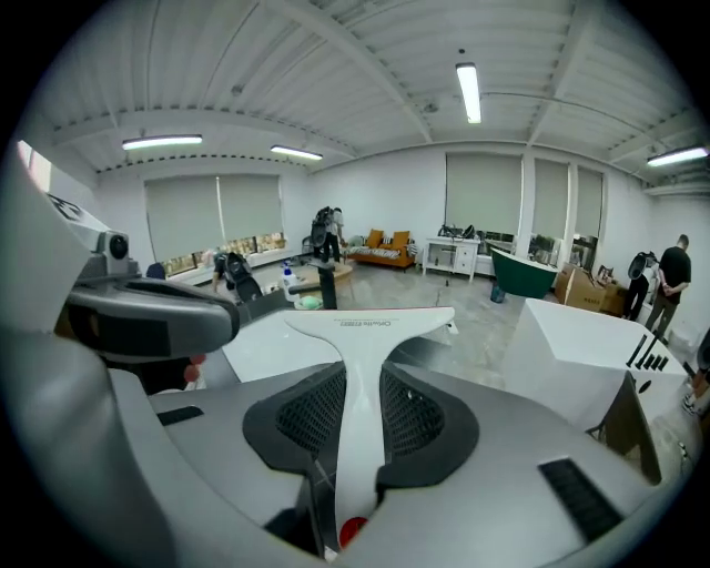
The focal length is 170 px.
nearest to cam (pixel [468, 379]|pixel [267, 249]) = pixel [468, 379]
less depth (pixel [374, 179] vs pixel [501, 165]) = pixel [501, 165]
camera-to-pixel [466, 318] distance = 175 centimetres
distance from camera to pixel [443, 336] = 150 centimetres
